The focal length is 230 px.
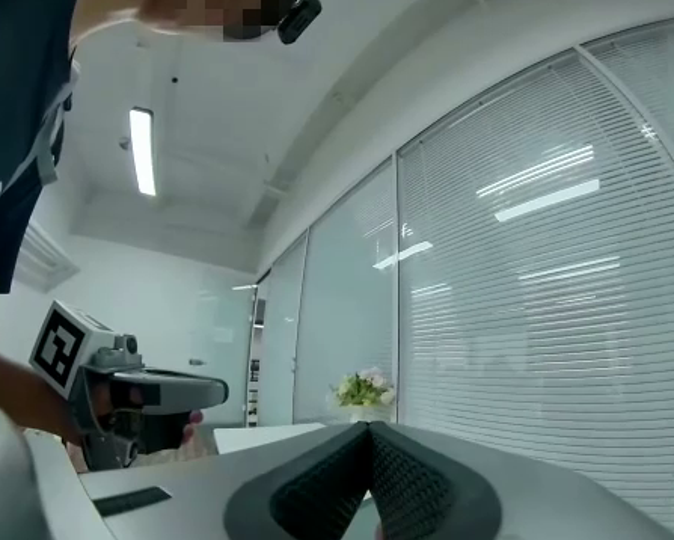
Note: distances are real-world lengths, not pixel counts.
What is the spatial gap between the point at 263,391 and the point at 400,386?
5.963 ft

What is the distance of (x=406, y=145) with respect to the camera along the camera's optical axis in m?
1.08

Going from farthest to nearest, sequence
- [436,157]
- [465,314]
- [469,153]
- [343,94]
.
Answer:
[343,94] → [436,157] → [469,153] → [465,314]

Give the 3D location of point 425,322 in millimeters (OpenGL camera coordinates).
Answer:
(310, -180, -742)

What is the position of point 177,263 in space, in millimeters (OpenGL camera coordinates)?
(-1966, 127, -2629)

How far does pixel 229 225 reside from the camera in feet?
10.28

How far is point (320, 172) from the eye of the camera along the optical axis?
198.5 cm

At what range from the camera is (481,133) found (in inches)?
28.94

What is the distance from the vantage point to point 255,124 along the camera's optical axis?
192.8 cm

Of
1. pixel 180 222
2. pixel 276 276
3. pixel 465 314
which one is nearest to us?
pixel 465 314

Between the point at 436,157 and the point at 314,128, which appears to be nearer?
the point at 436,157

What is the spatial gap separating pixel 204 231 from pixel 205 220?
5.92 inches

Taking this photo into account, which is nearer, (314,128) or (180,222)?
(314,128)

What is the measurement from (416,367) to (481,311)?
306 millimetres

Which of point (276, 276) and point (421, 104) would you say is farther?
point (276, 276)

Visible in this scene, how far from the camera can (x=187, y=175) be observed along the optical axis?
2.42 meters

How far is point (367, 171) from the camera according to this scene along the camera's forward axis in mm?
1322

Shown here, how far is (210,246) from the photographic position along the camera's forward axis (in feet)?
9.56

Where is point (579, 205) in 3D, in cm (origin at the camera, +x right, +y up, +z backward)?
(61.1, 19.6, -39.1)

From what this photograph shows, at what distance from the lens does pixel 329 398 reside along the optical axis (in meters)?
1.11

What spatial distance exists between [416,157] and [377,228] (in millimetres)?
398

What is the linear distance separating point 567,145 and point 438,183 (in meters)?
0.50

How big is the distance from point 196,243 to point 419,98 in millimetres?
2879
